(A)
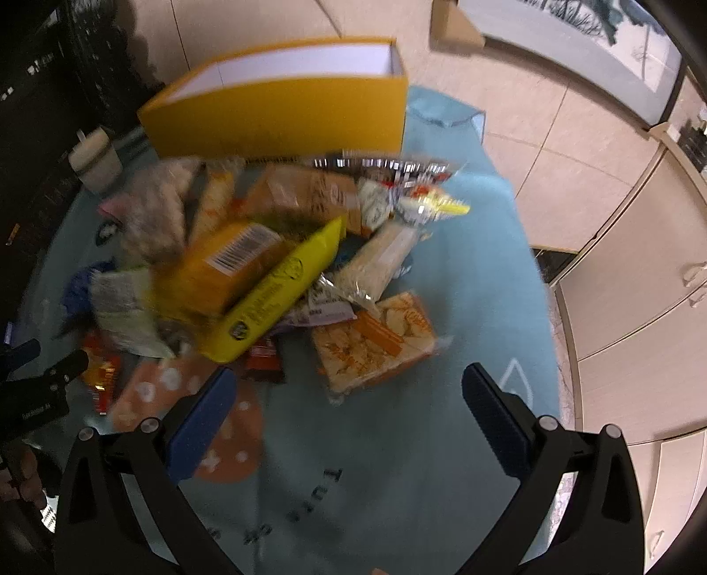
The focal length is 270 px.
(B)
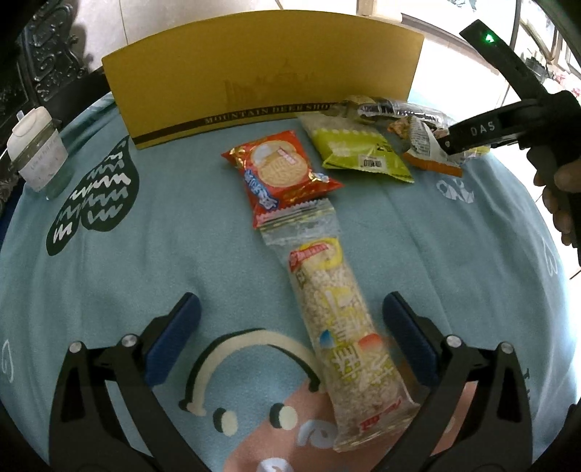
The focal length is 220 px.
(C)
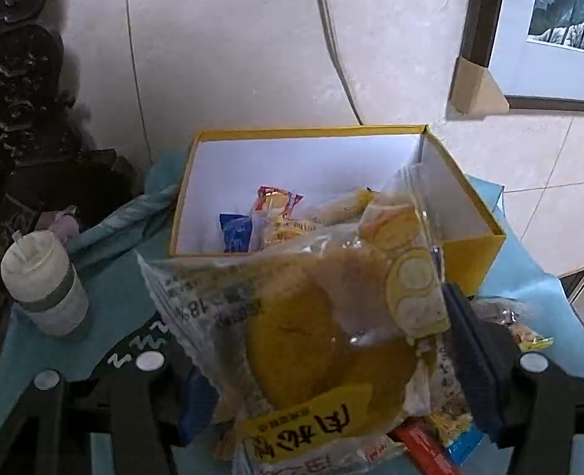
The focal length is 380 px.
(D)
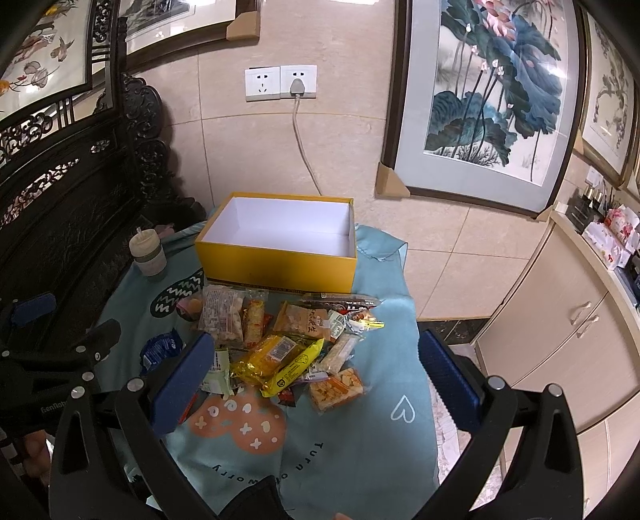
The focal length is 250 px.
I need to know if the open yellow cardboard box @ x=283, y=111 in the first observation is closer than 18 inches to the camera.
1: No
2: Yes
2
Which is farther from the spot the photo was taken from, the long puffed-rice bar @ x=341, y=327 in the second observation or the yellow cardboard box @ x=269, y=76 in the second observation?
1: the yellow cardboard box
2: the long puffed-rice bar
1
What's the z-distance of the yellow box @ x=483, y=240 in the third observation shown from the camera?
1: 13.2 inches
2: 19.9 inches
1
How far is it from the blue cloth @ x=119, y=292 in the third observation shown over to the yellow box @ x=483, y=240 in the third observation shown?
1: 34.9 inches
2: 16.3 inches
2
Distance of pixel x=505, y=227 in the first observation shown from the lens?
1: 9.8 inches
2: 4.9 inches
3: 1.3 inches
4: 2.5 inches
1
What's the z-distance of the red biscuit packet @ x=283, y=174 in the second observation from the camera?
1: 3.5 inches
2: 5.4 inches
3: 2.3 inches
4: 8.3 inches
2
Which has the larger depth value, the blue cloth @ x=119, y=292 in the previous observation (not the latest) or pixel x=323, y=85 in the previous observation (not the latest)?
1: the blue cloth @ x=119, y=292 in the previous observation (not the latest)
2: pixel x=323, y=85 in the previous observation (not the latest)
2
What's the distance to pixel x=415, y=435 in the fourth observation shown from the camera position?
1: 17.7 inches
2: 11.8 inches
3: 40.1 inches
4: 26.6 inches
2
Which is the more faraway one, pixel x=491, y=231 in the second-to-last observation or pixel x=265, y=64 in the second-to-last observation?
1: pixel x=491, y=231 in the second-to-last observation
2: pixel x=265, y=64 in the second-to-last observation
2
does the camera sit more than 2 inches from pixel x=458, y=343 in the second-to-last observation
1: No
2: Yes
2
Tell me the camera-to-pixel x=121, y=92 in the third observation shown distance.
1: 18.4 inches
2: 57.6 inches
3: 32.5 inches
1
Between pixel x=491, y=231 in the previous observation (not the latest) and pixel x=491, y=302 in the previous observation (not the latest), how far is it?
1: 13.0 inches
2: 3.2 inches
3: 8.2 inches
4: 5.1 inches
2
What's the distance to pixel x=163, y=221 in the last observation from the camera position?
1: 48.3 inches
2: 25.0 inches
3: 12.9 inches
2
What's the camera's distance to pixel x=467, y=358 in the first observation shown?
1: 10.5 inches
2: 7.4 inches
2
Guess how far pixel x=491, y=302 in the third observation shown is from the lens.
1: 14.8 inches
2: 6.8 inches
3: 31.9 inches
1
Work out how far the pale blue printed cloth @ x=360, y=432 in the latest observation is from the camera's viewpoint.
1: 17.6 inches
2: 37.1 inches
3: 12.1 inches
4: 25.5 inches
3
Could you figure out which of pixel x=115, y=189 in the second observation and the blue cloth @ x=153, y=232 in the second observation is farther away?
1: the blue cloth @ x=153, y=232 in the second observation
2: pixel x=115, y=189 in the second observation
2
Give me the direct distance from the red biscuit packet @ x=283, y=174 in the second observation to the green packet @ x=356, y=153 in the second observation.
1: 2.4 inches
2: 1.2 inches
1
